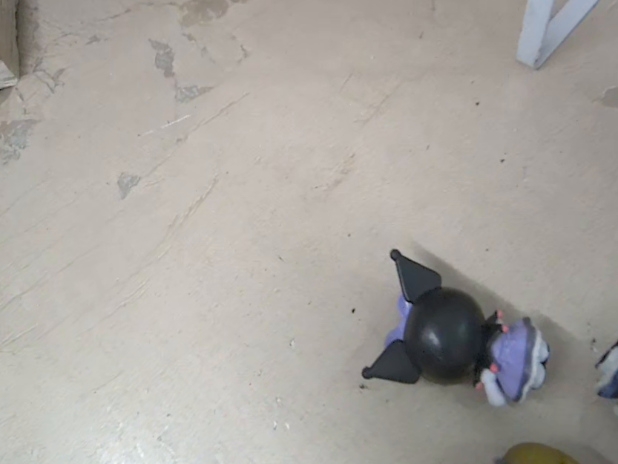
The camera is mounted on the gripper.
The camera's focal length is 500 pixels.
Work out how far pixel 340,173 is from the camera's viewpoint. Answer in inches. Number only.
11
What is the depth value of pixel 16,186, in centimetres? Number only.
33
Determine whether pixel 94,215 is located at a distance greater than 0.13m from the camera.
Yes
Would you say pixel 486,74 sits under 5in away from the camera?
No
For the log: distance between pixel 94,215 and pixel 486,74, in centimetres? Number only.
24
